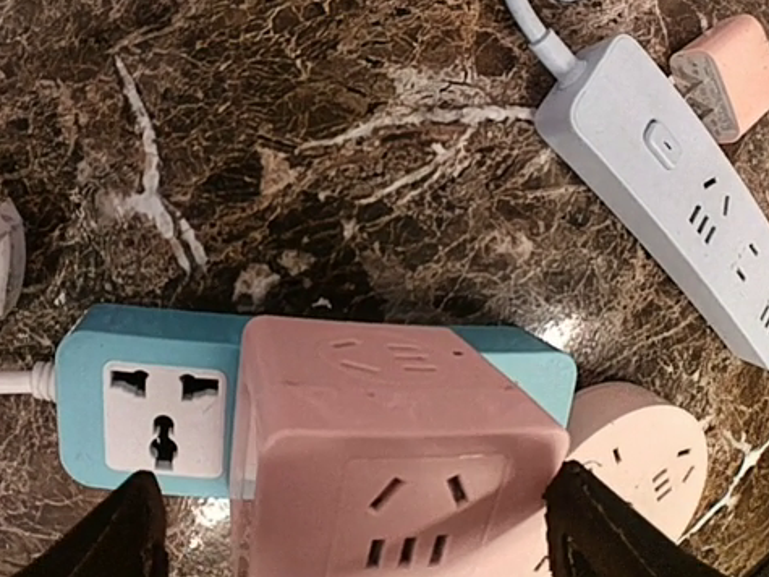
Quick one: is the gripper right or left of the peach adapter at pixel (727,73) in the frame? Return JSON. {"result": "left"}
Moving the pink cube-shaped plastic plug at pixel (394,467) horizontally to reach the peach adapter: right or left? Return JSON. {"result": "right"}
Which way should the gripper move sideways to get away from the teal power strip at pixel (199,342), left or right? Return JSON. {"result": "right"}
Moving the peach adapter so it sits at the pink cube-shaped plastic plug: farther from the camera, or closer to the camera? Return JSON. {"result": "closer"}
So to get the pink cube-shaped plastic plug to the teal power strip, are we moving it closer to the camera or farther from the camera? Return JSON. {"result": "farther"}
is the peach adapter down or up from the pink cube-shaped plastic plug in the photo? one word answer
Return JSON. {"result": "up"}
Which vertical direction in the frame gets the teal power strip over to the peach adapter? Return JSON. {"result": "up"}
